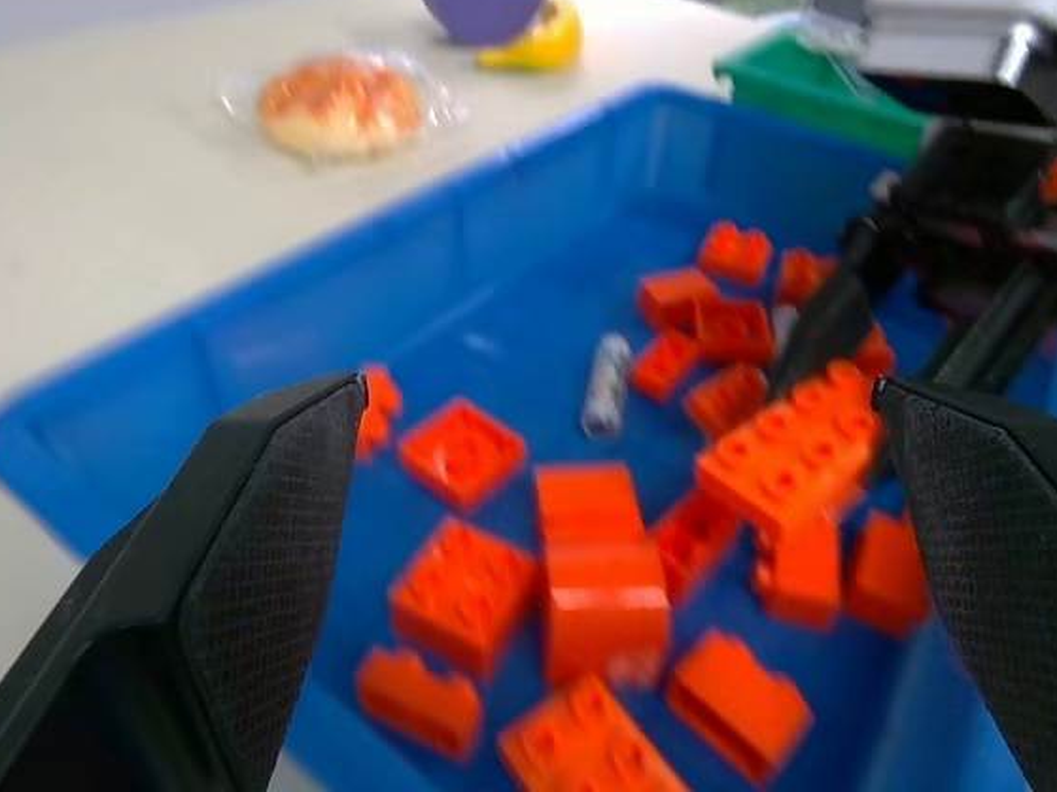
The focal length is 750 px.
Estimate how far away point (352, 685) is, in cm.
19.9
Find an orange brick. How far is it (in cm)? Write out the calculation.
Pixel: (464, 594)
Edges: (430, 651), (494, 537)
Apparent size = √((494 − 430)² + (651 − 537)²) = 131 px
Real size ≈ 3.5 cm
Distance = focal length × real size ÷ apparent size = 750 × 3.5 ÷ 131 = 20.0 cm
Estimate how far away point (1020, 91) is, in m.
0.160
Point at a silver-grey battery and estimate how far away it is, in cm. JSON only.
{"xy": [602, 418], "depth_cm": 27.1}
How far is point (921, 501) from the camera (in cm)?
9.1
